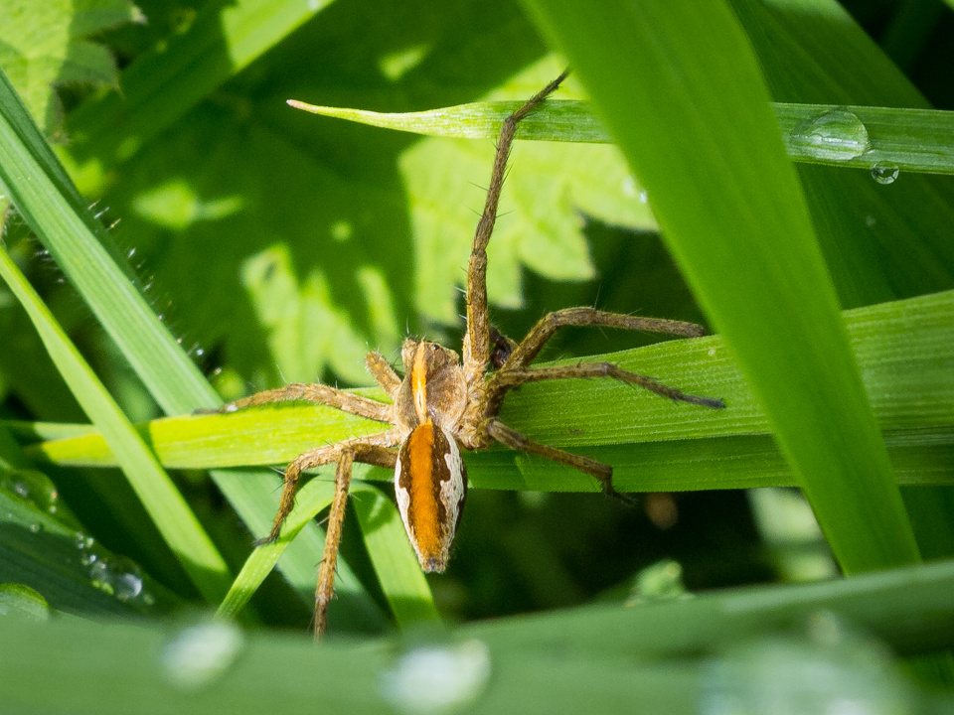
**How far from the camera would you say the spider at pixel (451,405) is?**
Its depth is about 56 mm.

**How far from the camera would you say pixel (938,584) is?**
Its depth is about 28 mm.

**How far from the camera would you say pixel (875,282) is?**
Its depth is about 46 mm.

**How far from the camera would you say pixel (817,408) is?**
Its depth is about 34 mm.

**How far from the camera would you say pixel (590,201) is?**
Its depth is about 62 mm.

